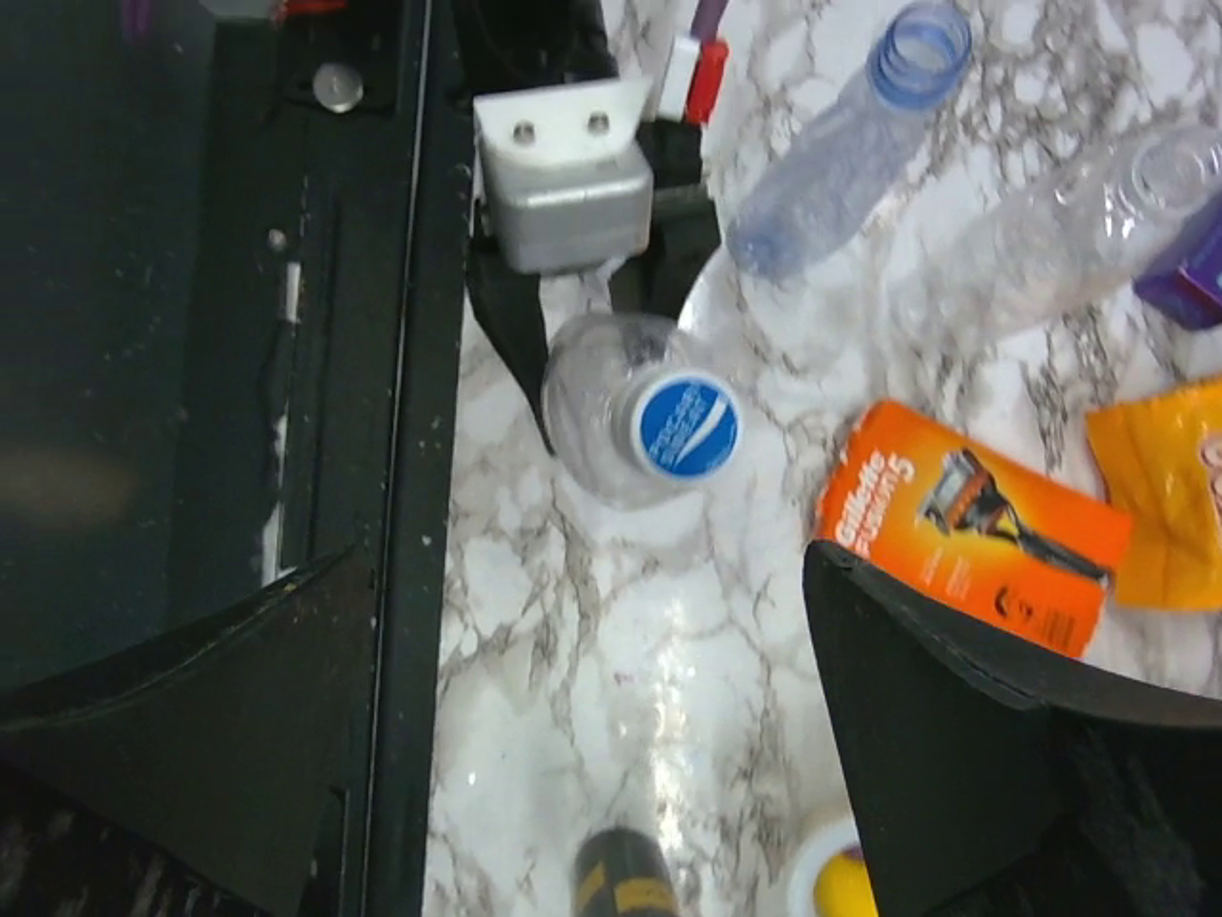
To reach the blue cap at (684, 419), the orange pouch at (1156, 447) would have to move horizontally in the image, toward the left.
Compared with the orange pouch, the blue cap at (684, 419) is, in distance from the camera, closer.
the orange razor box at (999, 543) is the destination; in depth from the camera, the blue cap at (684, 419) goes farther
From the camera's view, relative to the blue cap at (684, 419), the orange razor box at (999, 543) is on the right.
